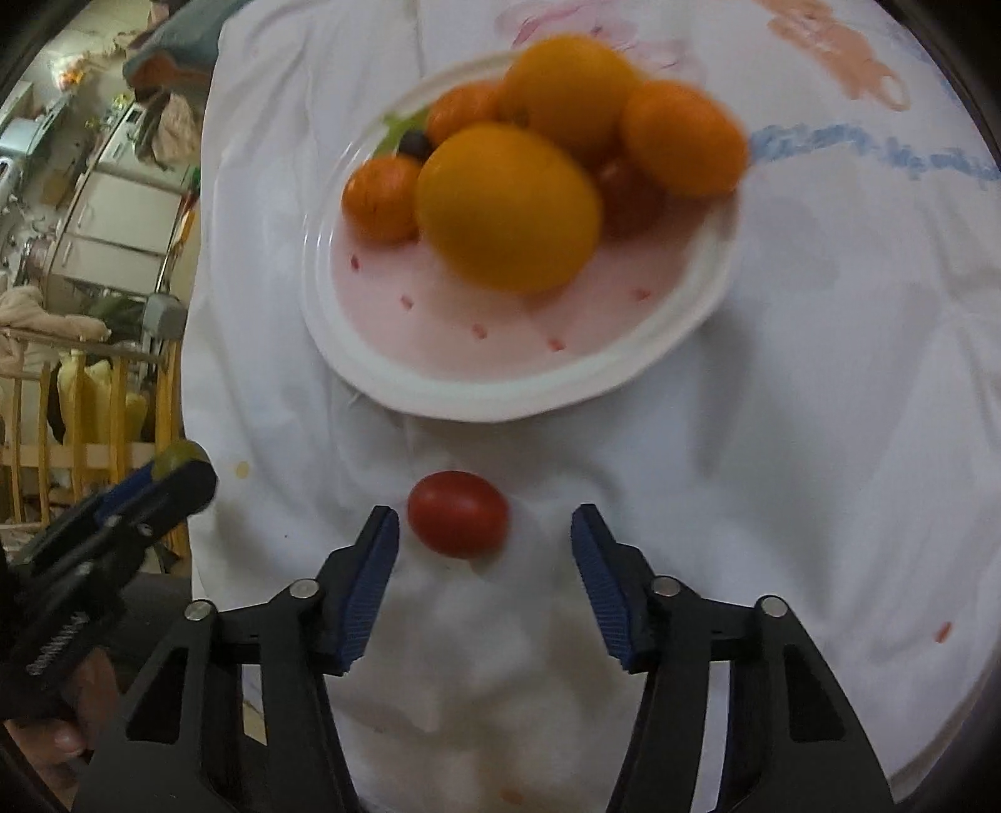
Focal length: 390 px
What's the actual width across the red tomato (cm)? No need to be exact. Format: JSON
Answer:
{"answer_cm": 4}
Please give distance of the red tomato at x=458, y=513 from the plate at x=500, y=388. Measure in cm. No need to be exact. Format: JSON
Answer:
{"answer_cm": 4}
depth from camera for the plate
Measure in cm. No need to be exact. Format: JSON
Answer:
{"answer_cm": 13}
